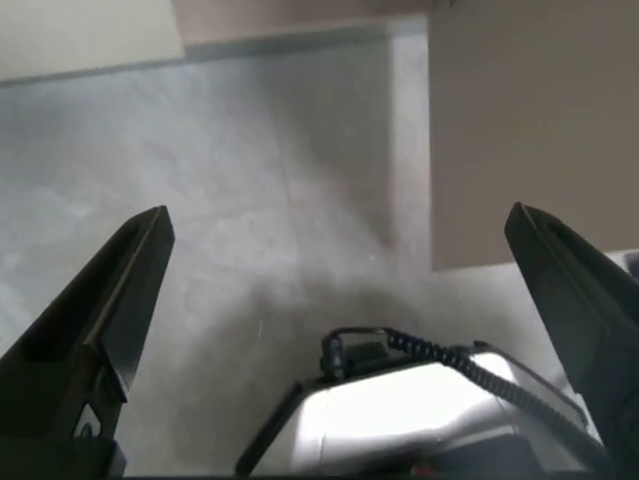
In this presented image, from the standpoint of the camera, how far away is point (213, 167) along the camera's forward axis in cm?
72.5

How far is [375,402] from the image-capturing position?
48.4cm

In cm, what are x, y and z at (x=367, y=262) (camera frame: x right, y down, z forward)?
(7.8, 3.7, 75.5)

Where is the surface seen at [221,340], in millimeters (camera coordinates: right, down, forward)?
(-154, 157, 709)

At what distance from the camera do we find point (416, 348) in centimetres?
50.6

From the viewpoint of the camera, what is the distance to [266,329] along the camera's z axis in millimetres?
721

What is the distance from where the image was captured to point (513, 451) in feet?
1.63

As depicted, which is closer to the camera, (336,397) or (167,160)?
(336,397)

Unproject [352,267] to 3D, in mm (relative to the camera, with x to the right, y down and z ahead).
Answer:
(53, 46, 750)

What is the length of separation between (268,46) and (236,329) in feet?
1.46

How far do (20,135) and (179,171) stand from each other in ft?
0.79

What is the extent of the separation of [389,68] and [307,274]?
36.9 centimetres

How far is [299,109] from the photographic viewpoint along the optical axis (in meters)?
0.74

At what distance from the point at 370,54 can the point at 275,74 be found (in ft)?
0.53

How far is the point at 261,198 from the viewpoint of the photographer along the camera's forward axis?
2.415ft

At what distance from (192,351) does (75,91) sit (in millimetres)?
440

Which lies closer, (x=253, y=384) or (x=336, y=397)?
(x=336, y=397)

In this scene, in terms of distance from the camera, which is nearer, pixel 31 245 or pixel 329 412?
pixel 329 412

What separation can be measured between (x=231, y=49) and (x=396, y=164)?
32.1 cm

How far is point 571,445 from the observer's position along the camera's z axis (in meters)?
0.51

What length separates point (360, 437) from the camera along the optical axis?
48.0 centimetres
